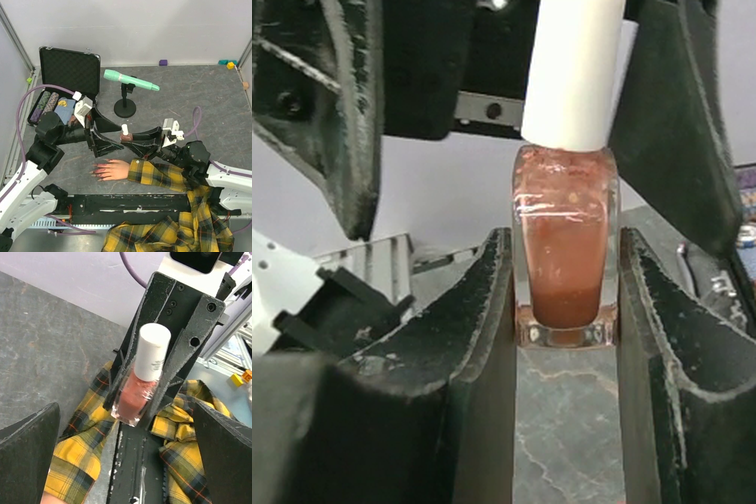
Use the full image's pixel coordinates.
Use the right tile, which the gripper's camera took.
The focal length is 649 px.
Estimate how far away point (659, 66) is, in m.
0.203
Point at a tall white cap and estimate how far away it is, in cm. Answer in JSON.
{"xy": [572, 62], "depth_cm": 11.7}
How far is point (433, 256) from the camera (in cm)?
77.1
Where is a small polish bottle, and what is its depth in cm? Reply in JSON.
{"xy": [565, 248], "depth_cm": 11.7}
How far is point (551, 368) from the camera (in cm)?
55.2
